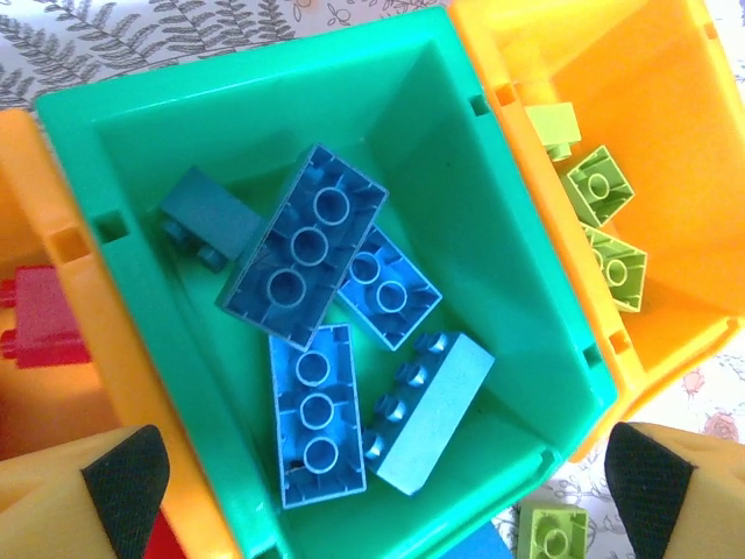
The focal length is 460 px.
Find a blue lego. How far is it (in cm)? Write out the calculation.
Pixel: (417, 418)
Edge pixels: (381, 477), (463, 334)
Apparent size = √((463 - 381)² + (477 - 334)²) = 165 px
Physical size ≈ 6.2 cm
Depth = focal length × physical size / apparent size = 460 × 6.2 / 165 = 17.3 cm
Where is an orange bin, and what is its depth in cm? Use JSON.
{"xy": [640, 66], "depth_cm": 20.6}
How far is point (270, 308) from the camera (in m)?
0.144
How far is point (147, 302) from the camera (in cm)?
10.8
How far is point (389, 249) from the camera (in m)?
0.188
